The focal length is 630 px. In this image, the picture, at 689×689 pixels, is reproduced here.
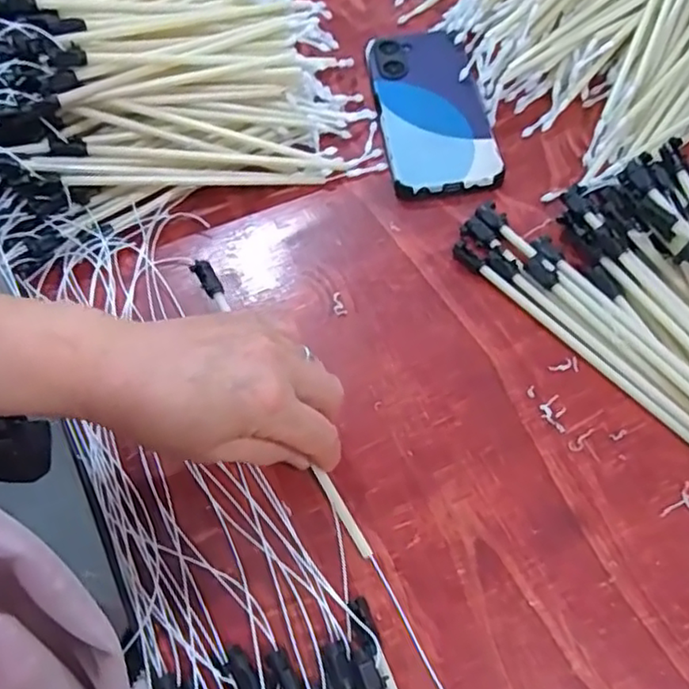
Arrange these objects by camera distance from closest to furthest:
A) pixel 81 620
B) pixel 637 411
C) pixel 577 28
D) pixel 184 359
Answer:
pixel 81 620, pixel 184 359, pixel 637 411, pixel 577 28

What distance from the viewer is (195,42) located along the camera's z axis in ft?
1.476

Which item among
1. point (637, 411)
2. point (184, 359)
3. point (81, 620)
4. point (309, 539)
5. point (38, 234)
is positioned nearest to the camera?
point (81, 620)

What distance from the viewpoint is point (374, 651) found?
11.49 inches

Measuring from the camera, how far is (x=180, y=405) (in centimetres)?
27.9

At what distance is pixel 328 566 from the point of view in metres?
0.328

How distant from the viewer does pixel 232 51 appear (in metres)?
0.457

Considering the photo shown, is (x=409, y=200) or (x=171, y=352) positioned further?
(x=409, y=200)

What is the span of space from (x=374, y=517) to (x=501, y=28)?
1.210 feet

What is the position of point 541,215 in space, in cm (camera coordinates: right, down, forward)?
(13.7, -8.9, 44.9)

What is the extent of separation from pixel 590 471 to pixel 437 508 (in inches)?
3.55

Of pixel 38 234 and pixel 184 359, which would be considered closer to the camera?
pixel 184 359

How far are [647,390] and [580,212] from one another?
5.00 inches

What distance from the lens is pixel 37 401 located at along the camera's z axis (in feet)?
0.911

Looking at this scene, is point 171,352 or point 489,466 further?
point 489,466

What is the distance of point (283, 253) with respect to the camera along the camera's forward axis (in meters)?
0.440

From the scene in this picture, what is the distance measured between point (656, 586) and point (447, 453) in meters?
0.128

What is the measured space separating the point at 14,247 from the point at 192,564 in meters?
0.248

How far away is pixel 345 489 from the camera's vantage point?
13.73 inches

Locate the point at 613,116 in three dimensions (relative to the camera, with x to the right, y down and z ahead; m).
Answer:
(0.191, -0.161, 0.464)

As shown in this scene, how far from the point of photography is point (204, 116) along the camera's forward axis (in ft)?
1.507

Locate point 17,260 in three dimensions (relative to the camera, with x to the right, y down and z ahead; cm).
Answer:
(-21.9, -5.6, 42.3)

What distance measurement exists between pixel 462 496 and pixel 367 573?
0.228 feet
